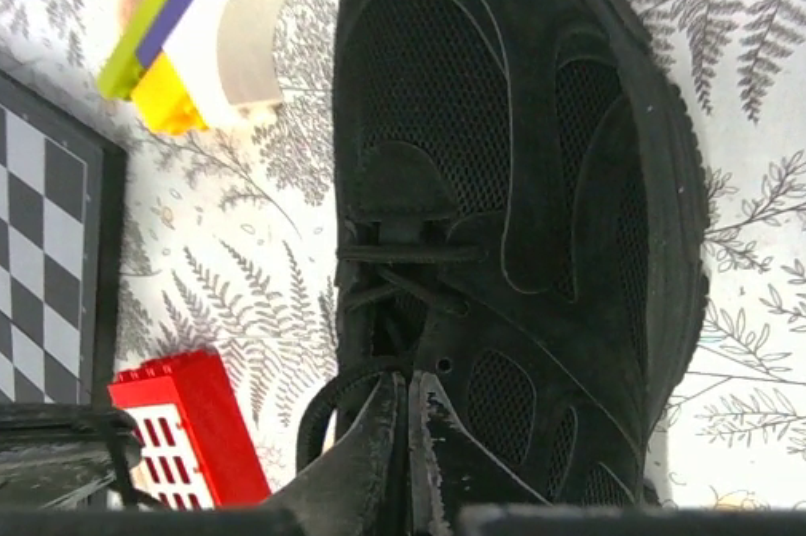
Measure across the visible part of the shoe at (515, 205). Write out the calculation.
True size: about 10.8 cm
Edges: (336, 190), (706, 223)
Size in the image = sqrt((706 - 336)^2 + (223 - 190)^2) = 371 px
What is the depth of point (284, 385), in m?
0.344
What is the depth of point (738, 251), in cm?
20.6
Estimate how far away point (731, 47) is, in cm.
19.1
